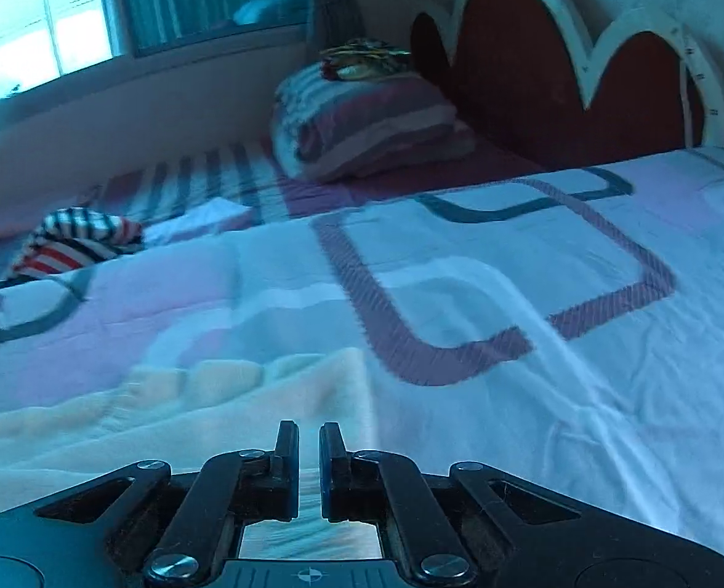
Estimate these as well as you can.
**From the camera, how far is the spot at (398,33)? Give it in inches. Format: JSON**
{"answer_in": 68.3}

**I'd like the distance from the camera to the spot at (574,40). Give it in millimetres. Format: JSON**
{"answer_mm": 913}

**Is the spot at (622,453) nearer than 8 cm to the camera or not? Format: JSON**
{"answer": false}

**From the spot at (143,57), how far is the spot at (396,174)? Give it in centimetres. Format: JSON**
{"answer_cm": 118.3}

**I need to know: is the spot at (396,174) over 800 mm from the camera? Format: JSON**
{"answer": true}

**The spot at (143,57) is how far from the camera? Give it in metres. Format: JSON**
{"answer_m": 1.534}

